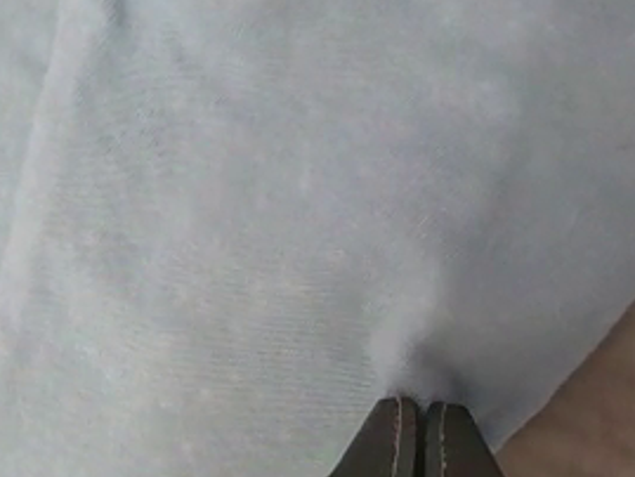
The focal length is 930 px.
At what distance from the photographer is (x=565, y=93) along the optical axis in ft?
0.463

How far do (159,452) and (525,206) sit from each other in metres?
0.077

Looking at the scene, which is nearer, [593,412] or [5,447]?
[593,412]

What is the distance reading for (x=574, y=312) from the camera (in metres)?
0.145

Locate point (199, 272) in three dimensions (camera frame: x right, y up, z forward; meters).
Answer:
(-0.019, -0.006, 0.160)

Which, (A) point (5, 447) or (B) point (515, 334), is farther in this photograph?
(A) point (5, 447)

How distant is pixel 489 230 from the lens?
0.477ft

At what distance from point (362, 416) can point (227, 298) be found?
0.099ft

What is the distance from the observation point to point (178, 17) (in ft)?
0.522

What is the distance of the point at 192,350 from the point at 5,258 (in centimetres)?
3.9

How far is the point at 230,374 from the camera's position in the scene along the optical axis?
16.0cm

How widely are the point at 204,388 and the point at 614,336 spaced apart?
0.070 m

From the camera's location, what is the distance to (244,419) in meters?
0.160

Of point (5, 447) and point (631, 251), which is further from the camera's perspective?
point (5, 447)

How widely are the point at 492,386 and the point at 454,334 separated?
0.036 ft

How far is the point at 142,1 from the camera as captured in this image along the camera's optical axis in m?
0.161

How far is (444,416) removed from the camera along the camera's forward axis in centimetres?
13.1

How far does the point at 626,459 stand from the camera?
14.2 centimetres

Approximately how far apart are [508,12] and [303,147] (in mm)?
39

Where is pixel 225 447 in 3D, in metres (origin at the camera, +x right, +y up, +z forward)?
(-0.016, -0.036, 0.161)

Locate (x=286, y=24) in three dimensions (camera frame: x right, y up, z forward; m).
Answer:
(-0.004, 0.034, 0.153)
